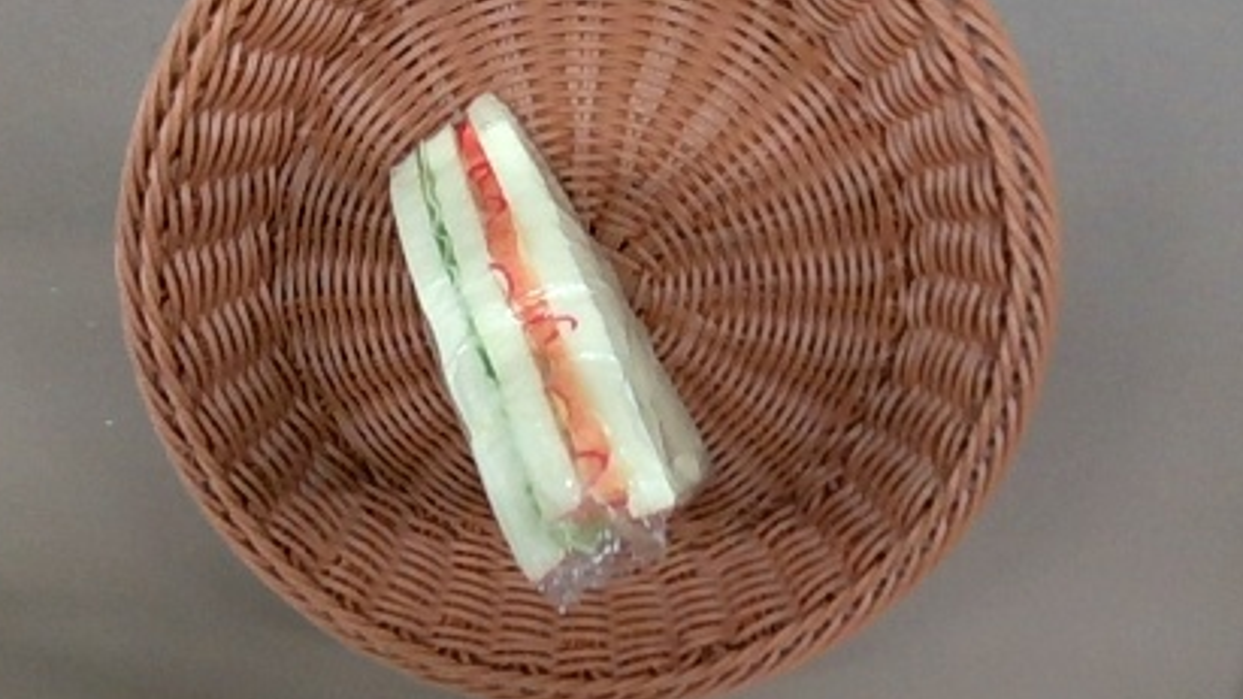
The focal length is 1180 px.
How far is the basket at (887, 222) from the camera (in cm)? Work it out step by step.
Physical size ≈ 28.6 cm
Edge pixels: (119, 248), (1053, 248)
Apparent size = 1053 − 119 = 934 px
Depth = focal length × physical size ÷ apparent size = 1180 × 28.6 ÷ 934 = 36.1 cm
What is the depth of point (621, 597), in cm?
43.9
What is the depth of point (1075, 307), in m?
0.416
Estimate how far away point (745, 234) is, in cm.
39.3
